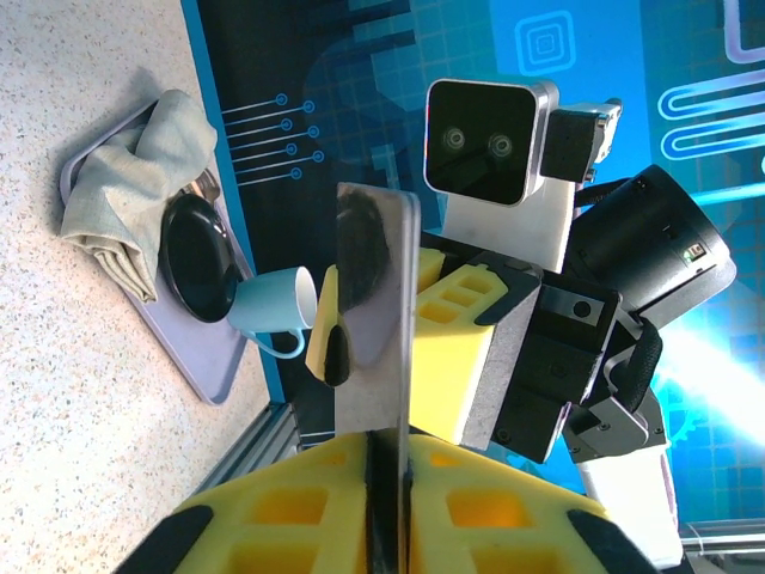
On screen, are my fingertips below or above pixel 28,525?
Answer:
above
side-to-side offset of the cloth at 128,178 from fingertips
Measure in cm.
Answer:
left by 23.0 cm
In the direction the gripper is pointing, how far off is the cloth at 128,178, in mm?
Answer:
about 332 mm
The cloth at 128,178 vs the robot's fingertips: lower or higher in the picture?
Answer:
higher
